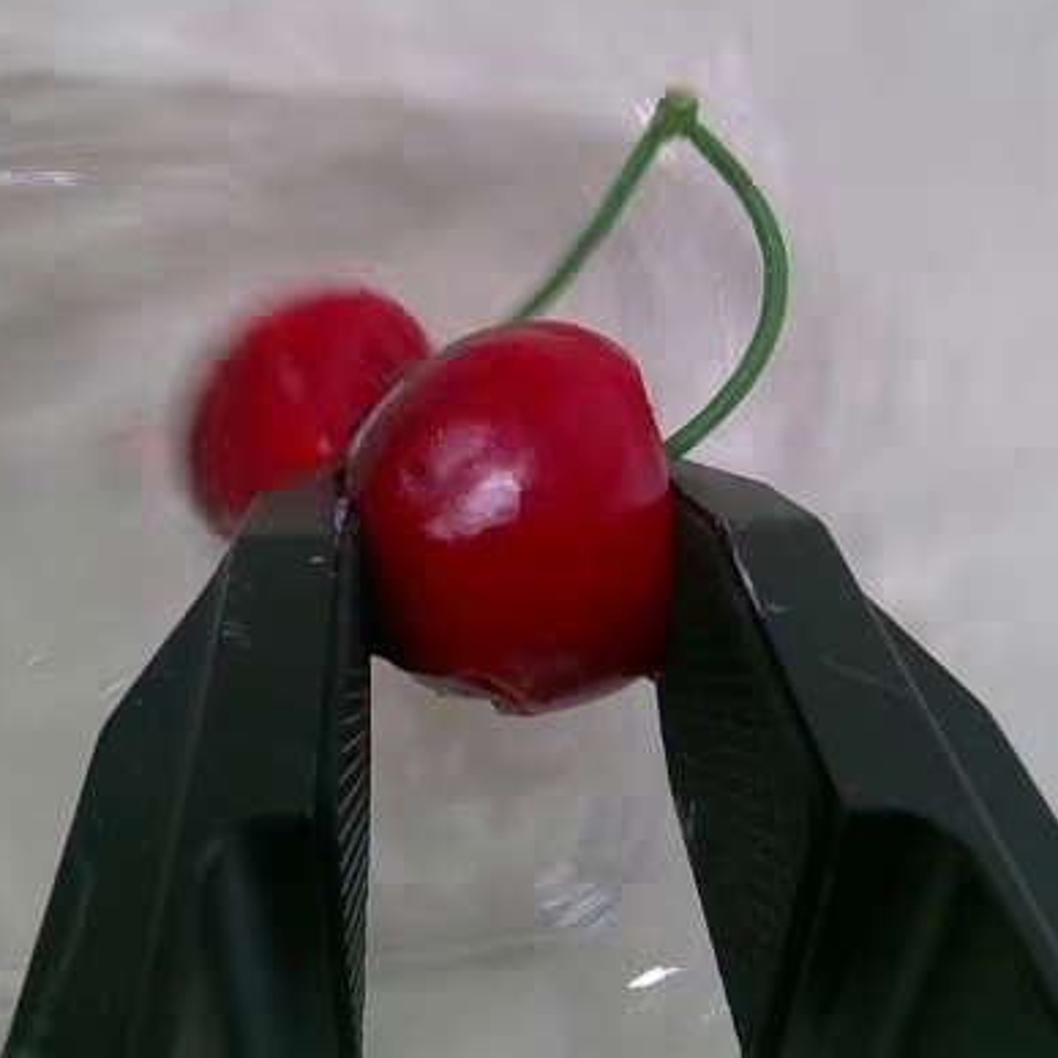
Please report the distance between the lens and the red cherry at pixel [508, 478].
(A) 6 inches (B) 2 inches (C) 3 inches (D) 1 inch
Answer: (C)
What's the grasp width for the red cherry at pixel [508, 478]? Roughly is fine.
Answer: 1 inch
